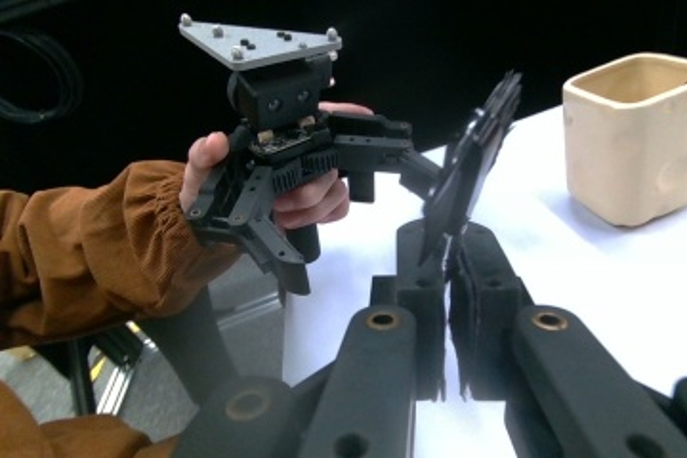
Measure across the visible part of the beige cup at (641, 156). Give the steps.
True span ≈ 13.8 cm
Edges: (641, 54), (641, 224)
Span in the image = 224 - 54 = 170 px
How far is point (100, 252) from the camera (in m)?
0.31
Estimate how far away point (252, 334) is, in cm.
130.4
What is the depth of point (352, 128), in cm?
26.6
